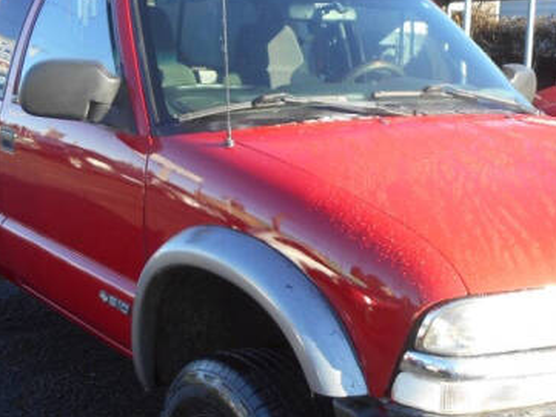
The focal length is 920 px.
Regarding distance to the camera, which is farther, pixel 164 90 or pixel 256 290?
pixel 164 90

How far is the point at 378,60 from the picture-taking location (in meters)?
3.61

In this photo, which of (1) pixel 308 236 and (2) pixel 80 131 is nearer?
(1) pixel 308 236

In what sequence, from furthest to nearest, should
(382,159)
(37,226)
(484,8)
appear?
(484,8) > (37,226) > (382,159)

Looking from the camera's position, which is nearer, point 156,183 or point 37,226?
point 156,183

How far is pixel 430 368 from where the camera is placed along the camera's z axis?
6.69 feet

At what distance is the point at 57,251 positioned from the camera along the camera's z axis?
11.7 ft

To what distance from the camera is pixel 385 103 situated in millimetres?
3298

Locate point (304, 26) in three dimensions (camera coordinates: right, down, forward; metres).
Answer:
(0.10, -0.68, 3.51)

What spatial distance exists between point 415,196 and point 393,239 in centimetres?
25

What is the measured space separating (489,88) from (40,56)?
1.85 metres

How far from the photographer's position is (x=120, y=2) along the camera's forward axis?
10.9ft

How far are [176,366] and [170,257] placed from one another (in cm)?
54

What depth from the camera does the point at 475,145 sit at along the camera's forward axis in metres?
2.87

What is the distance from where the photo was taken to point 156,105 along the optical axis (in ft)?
10.1

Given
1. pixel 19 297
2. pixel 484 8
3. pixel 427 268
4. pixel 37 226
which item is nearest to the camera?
pixel 427 268

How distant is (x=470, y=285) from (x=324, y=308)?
0.36 metres

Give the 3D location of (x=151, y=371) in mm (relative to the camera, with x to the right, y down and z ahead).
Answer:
(-414, 537, 3006)

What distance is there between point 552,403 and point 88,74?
1808 mm

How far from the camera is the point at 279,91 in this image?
127 inches

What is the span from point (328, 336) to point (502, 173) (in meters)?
0.78

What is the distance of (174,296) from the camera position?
2935mm

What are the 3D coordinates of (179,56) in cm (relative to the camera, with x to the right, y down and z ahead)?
(-34, -52, 323)
